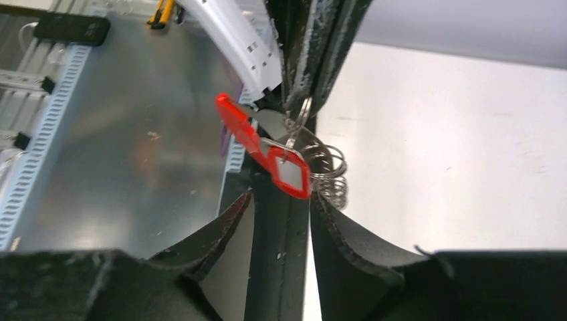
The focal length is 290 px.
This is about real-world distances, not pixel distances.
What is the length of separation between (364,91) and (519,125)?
13.66 inches

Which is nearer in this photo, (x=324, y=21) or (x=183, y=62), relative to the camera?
(x=324, y=21)

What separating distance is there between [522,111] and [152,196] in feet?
2.62

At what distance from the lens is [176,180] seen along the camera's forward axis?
1.739 feet

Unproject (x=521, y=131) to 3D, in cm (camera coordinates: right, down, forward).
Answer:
(51.3, -6.8, 61.7)

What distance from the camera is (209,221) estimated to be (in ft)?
1.67

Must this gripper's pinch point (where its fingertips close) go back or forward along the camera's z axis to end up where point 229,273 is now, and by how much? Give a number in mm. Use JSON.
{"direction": "back", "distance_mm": 76}

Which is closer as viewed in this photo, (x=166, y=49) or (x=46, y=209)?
(x=46, y=209)

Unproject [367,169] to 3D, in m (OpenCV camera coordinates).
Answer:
(0.163, 0.013, 0.562)

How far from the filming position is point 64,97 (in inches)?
22.50

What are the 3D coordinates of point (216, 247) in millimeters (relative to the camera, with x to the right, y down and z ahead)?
(-19, 23, 79)

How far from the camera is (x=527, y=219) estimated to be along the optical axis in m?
0.55

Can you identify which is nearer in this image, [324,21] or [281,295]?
[324,21]

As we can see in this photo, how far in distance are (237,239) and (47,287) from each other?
0.06 m

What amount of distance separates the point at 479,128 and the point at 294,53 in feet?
2.14

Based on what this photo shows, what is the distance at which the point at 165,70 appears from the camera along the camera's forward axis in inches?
23.92

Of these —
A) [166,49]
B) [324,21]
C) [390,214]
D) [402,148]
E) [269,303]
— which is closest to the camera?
[324,21]

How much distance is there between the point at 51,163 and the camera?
1.722 feet

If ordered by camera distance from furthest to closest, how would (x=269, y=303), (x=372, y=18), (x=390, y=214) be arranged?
(x=372, y=18) > (x=390, y=214) > (x=269, y=303)

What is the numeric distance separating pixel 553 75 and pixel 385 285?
91.7 cm

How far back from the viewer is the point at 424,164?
0.57m

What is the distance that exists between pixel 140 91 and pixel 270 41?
0.986 ft

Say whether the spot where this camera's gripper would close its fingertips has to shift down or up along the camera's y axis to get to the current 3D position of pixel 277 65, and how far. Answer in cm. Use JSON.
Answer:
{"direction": "up", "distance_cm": 17.2}

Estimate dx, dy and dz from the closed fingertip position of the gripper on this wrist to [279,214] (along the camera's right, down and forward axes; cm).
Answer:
(-0.6, 7.5, 37.3)

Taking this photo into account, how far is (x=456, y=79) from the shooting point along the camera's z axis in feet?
2.14

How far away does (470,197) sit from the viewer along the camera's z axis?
0.56 m

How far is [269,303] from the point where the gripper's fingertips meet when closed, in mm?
388
